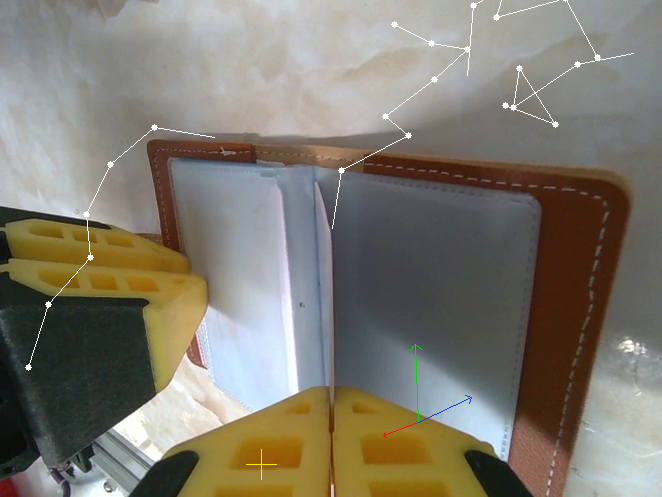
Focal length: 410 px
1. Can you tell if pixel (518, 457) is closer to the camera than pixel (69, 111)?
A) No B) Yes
B
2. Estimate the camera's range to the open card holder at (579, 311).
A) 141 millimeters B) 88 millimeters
B
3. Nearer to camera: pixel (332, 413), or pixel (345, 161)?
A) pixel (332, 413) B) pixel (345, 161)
A
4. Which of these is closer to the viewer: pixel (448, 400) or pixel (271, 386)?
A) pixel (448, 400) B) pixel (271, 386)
A
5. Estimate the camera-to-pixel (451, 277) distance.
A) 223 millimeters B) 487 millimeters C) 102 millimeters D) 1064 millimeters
C
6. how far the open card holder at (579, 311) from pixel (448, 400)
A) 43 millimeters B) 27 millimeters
A
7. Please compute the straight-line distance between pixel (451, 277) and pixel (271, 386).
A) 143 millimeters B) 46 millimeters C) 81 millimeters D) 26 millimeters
C
